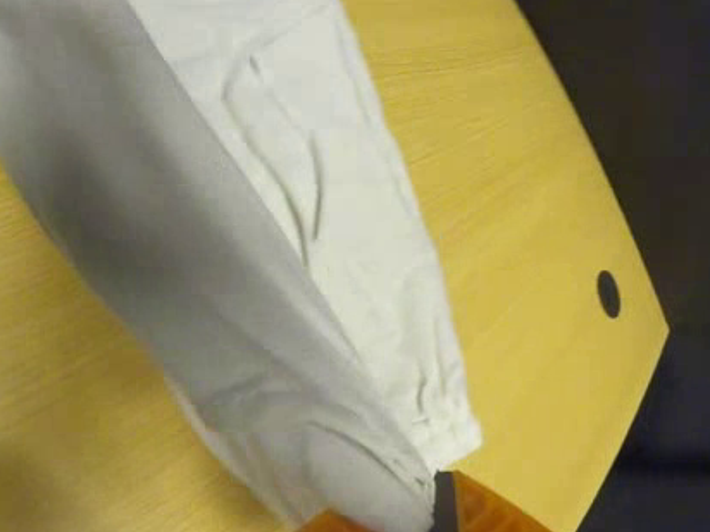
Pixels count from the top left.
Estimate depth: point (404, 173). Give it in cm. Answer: Roughly 36.7 centimeters
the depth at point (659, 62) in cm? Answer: Roughly 55.4 centimeters
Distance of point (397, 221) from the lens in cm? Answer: Roughly 35.0 centimeters
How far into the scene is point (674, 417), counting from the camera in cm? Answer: Roughly 65.0 centimeters
